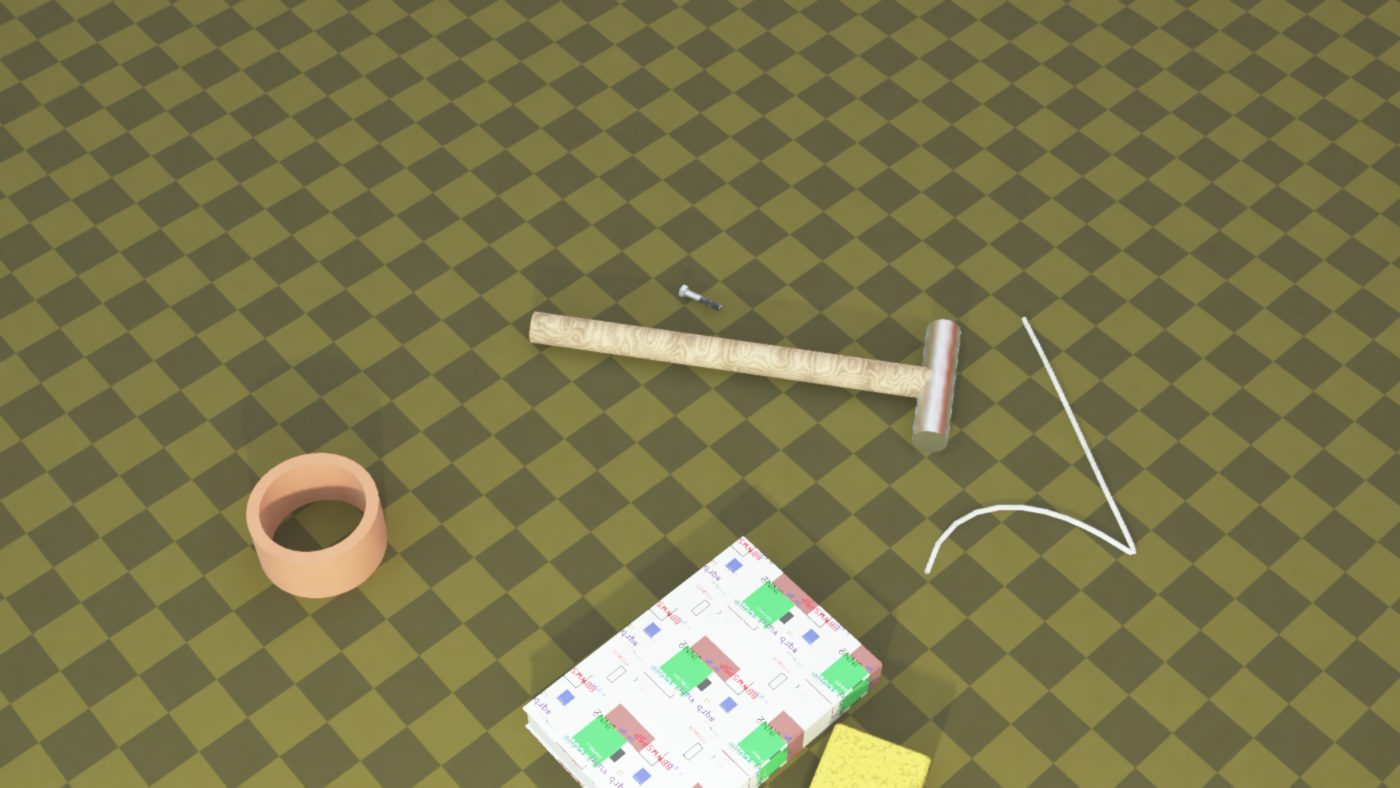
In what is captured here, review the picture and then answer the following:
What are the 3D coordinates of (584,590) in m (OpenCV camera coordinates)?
(-0.083, 0.142, 1.332)

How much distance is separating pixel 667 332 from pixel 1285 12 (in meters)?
0.70

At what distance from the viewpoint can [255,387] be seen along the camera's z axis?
1441mm

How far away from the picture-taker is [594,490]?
1.38 meters

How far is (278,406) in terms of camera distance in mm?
1430

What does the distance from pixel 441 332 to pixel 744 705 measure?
0.42m

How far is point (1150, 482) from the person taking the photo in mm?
1391

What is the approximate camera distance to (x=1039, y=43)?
5.517 feet

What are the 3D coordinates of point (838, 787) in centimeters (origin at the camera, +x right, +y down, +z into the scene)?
(9.0, 25.5, 119.8)

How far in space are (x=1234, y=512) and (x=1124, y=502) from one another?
0.08 meters

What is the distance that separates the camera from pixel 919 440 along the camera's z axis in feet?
4.58

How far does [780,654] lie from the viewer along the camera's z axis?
1.27 metres

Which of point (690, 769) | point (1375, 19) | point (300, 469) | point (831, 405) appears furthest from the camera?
point (1375, 19)

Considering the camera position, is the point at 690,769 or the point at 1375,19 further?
the point at 1375,19

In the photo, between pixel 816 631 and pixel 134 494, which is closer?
pixel 816 631

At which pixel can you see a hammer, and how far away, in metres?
[782,363], 1.429 metres

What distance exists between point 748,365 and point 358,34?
1.731 feet

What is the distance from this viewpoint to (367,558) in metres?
1.32
